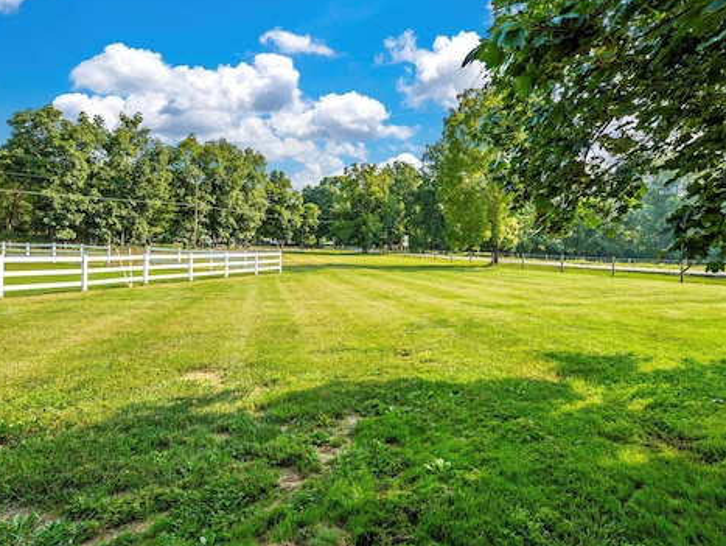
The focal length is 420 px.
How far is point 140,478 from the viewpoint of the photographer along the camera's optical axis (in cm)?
315

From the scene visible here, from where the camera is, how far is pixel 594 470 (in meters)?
2.95

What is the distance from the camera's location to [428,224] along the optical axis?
54.5 metres

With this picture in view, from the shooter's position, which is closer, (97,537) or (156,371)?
(97,537)

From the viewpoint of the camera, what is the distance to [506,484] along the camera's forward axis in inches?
113

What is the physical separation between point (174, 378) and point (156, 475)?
217 centimetres

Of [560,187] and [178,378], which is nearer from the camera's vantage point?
[560,187]

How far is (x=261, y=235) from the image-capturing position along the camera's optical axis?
61578 millimetres

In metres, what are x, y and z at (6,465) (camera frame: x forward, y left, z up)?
(3.34, 2.45, -1.32)

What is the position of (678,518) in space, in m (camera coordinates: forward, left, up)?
(2.40, -1.84, -1.42)

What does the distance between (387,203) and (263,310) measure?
48176mm

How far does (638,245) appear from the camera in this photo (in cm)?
5286

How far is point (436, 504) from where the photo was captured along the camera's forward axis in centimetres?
271

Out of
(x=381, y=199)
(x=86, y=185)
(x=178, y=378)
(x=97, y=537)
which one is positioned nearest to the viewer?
(x=97, y=537)

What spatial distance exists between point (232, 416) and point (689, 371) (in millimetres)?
5310

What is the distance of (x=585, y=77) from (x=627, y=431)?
117 inches

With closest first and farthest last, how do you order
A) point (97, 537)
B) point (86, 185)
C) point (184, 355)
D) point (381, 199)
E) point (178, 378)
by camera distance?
1. point (97, 537)
2. point (178, 378)
3. point (184, 355)
4. point (86, 185)
5. point (381, 199)

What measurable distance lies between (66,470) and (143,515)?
902 mm

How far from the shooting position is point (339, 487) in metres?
2.95

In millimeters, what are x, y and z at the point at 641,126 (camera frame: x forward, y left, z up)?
(2797, -2035, 1067)

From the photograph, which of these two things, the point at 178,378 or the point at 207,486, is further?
the point at 178,378

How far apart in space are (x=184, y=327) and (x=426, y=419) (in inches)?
216

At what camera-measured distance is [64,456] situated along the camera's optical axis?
347 centimetres
